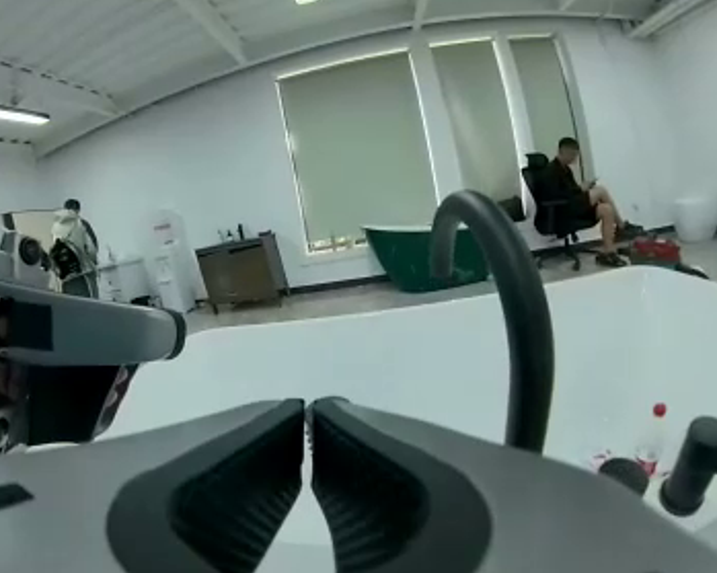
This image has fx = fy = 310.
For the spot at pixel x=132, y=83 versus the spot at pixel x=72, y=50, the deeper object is the spot at pixel x=132, y=83.
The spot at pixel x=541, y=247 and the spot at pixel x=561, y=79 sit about 2.0m from each other.
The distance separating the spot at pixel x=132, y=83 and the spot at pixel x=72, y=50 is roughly 1.0m.
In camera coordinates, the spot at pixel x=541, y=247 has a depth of 3.4m.
